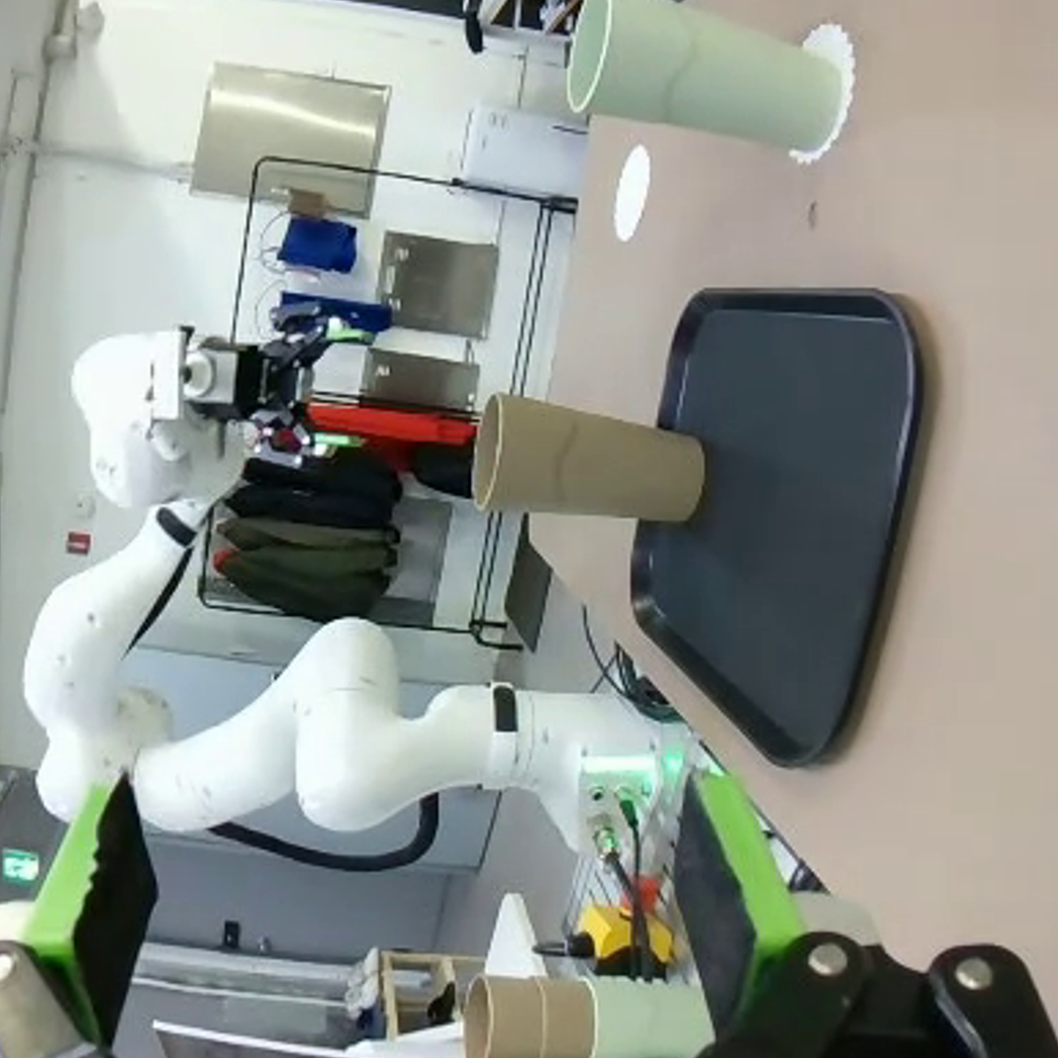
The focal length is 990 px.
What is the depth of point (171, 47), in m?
4.046
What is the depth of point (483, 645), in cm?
447.8
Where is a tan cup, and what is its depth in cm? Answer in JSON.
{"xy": [549, 459], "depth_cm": 66.9}
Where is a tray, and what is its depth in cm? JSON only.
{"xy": [798, 385], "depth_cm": 56.7}
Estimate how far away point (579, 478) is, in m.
0.679
